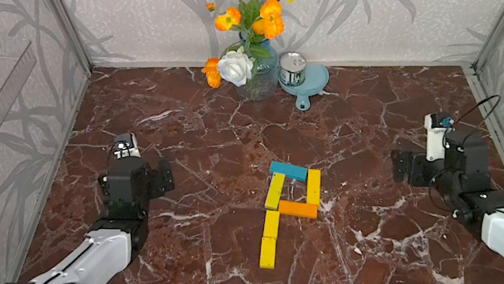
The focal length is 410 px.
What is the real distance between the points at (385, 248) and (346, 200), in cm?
13.1
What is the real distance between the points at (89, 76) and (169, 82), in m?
0.255
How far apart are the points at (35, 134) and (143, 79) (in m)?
0.321
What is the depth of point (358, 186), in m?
0.984
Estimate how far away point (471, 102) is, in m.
1.166
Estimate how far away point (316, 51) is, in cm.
123.8
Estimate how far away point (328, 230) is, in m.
0.911
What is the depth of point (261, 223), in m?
0.915
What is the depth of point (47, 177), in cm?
105.7
